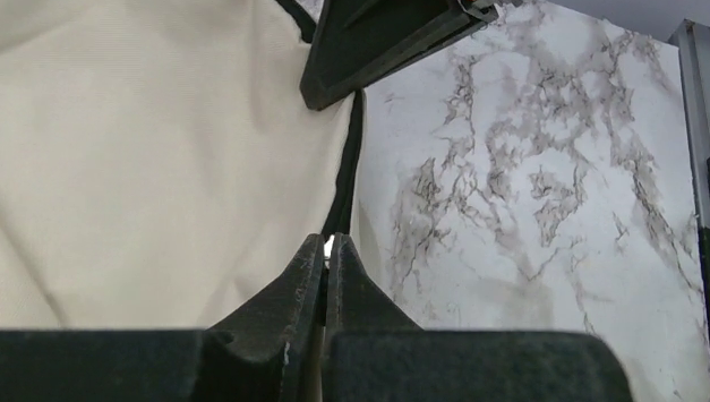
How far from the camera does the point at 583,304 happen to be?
1.041ft

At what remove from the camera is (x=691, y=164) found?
421 millimetres

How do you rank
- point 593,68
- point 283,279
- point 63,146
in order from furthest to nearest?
1. point 593,68
2. point 63,146
3. point 283,279

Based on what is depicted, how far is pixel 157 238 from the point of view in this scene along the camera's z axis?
22.8cm

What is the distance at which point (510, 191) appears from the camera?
36.3cm

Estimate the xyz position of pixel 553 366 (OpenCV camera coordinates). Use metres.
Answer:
(0.013, 0.011, 0.033)

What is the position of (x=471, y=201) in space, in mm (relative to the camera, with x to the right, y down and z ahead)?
(83, 0, 351)

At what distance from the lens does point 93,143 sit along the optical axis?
9.45 inches

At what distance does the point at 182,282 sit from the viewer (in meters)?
0.222

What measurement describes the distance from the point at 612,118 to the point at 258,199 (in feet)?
1.148

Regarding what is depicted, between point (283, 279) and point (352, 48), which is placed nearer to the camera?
point (283, 279)

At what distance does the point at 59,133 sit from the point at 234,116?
8.7cm

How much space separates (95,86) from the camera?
0.817ft

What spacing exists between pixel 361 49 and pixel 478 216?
0.181 m

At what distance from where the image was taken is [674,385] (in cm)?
29.5

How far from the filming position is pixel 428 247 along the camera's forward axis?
1.057 ft

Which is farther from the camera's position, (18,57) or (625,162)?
(625,162)

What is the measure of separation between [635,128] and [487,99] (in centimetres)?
13.8

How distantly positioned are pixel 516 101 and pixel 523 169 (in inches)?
3.11

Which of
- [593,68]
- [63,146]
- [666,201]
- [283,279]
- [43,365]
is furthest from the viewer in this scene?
[593,68]

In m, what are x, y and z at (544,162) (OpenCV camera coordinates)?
(0.150, -0.031, 0.387)

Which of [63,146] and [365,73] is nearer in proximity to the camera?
[365,73]

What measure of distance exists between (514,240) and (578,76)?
0.721ft
